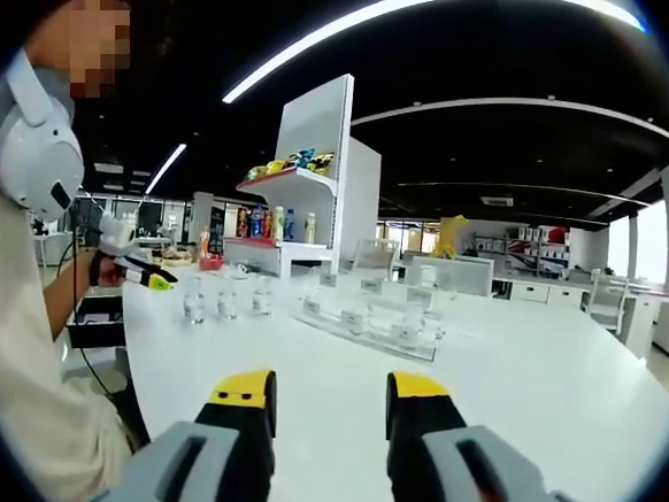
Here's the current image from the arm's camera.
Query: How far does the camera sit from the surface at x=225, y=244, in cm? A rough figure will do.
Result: 152 cm
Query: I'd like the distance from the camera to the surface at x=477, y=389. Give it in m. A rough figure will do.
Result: 0.26 m
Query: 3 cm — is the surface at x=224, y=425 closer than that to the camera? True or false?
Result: false
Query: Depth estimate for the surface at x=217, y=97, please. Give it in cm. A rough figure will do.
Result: 244 cm
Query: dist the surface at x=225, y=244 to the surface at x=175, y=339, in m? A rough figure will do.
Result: 1.29 m
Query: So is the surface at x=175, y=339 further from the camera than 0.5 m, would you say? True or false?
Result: false
